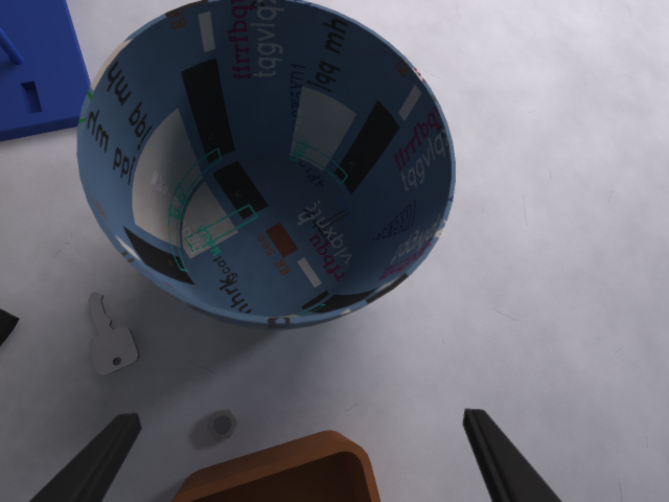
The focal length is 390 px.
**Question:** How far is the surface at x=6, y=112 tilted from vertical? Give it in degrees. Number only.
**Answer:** 90

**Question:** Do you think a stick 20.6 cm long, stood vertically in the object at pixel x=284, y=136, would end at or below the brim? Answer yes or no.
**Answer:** No.

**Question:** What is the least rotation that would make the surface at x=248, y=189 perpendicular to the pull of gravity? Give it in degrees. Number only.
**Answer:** 0

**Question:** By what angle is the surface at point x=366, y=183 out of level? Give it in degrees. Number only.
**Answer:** 77

